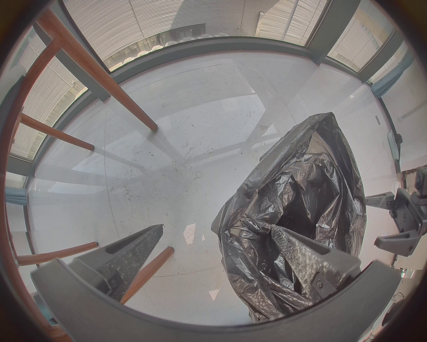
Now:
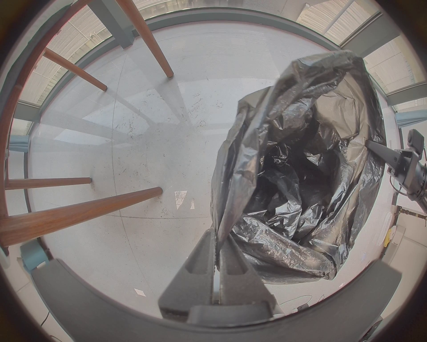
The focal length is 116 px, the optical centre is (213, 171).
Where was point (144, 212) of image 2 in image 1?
[160, 271]
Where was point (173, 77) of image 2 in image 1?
[157, 129]
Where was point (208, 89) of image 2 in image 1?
[195, 135]
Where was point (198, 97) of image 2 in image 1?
[187, 146]
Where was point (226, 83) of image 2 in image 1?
[212, 124]
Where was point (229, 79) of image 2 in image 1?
[214, 119]
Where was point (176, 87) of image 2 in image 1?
[162, 140]
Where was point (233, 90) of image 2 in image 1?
[220, 130]
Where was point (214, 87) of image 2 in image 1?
[201, 131]
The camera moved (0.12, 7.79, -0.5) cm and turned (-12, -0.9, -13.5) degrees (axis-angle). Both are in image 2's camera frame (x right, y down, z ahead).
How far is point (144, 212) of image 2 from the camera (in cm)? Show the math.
Same point in image 1: (160, 271)
Lens distortion: too large to triangulate
Estimated depth ≈ 37.9 cm
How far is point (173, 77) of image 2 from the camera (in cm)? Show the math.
Same point in image 1: (157, 129)
Lens distortion: too large to triangulate
Estimated depth ≈ 34.1 cm
